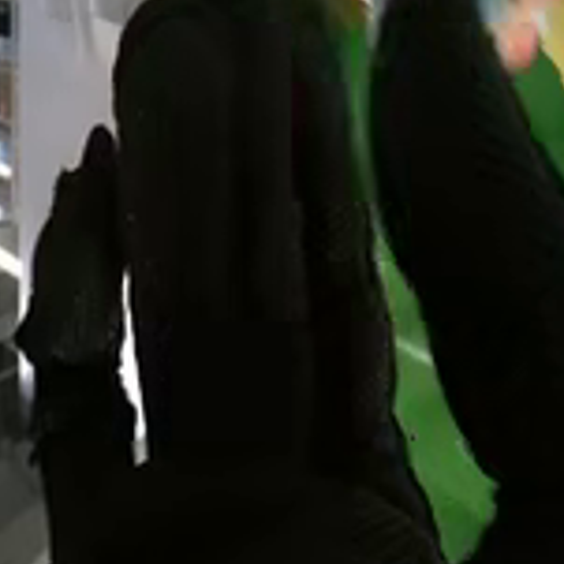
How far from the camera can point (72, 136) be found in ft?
8.99

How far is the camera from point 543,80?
108.9 centimetres

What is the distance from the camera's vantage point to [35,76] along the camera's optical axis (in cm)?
279.8

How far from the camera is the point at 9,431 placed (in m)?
3.24

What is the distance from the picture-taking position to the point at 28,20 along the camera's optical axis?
2777mm

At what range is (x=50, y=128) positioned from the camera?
2797 mm

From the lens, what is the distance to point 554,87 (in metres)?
1.08

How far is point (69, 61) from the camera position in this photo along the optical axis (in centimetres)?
269.4

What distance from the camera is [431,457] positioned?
4.174 ft

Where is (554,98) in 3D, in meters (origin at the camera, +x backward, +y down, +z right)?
(-1.085, -0.250, 0.654)
